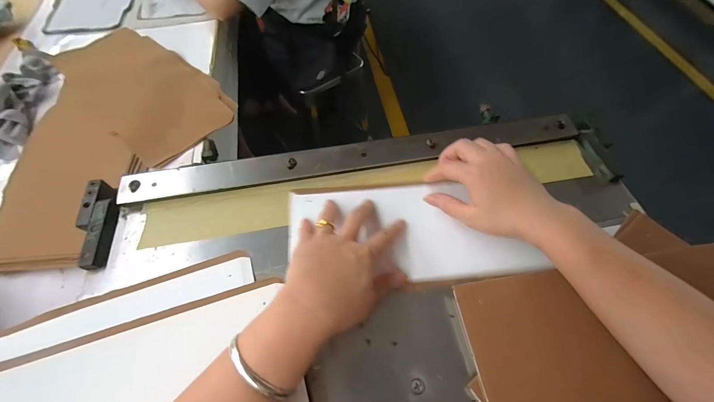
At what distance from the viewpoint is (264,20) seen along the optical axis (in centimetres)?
86.3

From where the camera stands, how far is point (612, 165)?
0.39 meters

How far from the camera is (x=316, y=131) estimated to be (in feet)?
3.84

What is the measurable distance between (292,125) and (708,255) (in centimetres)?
141.8

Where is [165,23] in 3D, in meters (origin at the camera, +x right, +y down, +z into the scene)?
(-0.474, -0.437, 0.749)

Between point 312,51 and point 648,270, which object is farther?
point 312,51

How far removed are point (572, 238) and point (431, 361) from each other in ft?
0.54

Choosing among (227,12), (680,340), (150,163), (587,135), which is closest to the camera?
(680,340)

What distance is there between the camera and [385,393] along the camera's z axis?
0.888 ft

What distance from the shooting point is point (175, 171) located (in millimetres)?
368

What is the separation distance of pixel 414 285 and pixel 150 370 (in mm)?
327

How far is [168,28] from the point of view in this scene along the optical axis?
0.75 metres

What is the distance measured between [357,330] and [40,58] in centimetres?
85.8

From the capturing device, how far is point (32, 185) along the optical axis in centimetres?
50.6

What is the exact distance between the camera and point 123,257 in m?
0.33

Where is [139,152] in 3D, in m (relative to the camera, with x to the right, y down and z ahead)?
(-0.381, -0.086, 0.532)

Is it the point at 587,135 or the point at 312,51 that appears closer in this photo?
the point at 587,135

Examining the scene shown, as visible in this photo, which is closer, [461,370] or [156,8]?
[461,370]

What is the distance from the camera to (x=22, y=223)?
473 millimetres

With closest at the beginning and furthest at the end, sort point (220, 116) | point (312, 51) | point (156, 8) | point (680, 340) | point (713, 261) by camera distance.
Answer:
1. point (680, 340)
2. point (713, 261)
3. point (220, 116)
4. point (156, 8)
5. point (312, 51)

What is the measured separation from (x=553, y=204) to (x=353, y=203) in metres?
0.20

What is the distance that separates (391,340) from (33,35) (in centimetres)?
98.5

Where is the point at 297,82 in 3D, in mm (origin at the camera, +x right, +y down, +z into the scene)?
(-198, -394, 1006)
